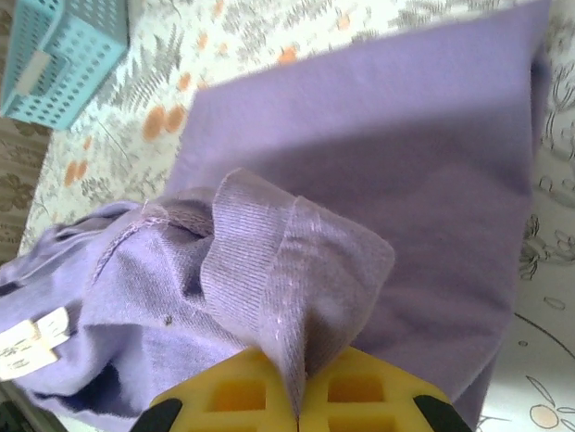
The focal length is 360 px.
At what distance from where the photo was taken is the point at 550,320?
0.135m

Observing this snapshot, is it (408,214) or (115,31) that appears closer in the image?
(408,214)

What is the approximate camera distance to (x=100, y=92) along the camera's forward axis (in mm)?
510

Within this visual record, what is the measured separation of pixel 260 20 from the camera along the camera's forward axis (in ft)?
0.986

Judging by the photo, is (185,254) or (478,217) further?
(478,217)

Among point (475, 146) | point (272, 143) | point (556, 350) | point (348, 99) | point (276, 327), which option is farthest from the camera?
point (272, 143)

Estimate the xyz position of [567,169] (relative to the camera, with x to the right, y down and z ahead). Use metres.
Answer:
(0.113, -0.019, 0.142)

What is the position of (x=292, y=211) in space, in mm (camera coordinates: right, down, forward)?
(1, -1, 72)

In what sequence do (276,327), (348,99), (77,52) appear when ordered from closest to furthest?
(276,327) < (348,99) < (77,52)

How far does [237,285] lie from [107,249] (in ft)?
0.154

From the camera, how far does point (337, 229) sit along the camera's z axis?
6.9 cm

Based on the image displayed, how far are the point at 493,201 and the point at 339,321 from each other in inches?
4.53

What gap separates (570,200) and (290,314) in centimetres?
13.7

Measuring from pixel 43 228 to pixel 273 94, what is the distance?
479 mm

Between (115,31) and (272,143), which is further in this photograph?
(115,31)

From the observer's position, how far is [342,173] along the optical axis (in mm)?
192

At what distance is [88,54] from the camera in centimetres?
46.2

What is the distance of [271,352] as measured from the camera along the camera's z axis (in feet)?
0.220

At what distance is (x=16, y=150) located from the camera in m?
0.648

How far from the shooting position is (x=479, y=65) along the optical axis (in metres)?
0.159

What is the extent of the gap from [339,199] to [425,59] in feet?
0.262

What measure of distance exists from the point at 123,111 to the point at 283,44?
258 millimetres

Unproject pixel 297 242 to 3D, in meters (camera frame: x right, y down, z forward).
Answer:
(0.002, 0.005, 0.069)
